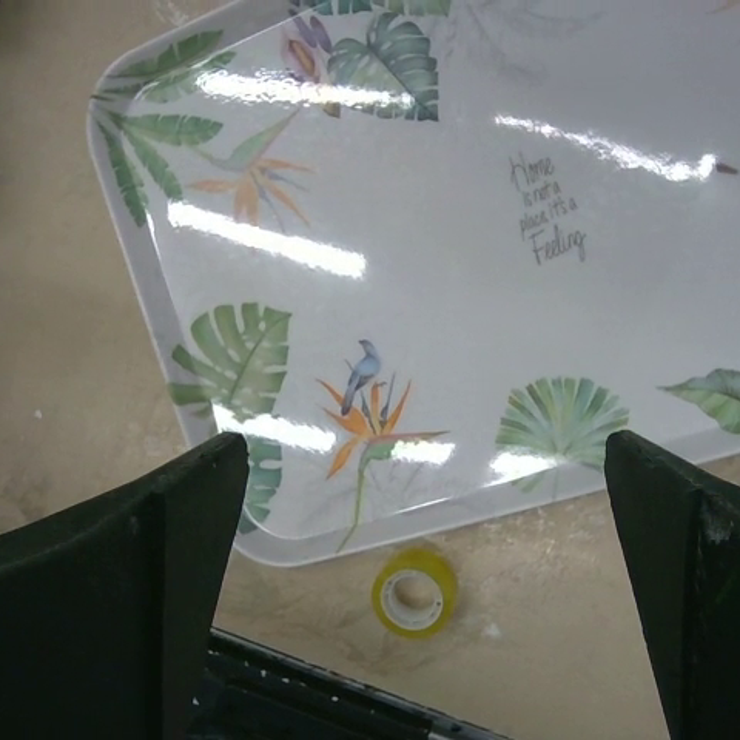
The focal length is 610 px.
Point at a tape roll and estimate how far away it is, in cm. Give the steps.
Pixel: (421, 566)
Edges: (414, 549), (414, 637)
Size in pixels = 637 - 549 = 88 px
True size ~ 4.9 cm
Distance = focal length * true size / size in pixels = 610 * 4.9 / 88 = 34.0 cm
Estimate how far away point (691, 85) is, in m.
0.30
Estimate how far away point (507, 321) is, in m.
0.33
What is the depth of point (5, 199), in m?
0.38
